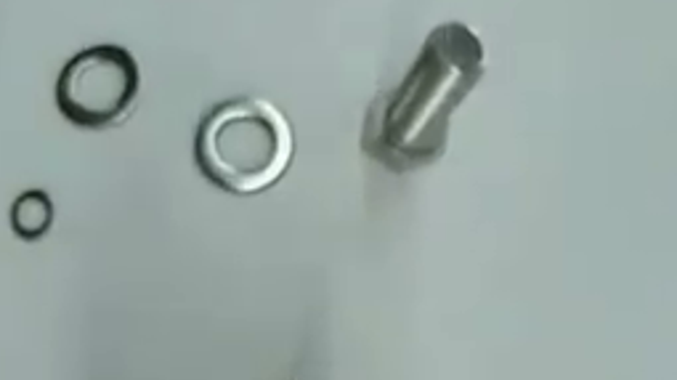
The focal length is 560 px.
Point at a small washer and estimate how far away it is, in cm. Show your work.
Location: (240, 110)
Edges: (197, 146), (293, 146)
Apparent size = 293 - 197 = 96 px
Actual size ≈ 3.5 cm
Distance = focal length · actual size / apparent size = 560 · 3.5 / 96 = 20.4 cm
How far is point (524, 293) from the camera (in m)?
0.201
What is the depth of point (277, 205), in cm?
20.0
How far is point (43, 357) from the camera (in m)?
0.175
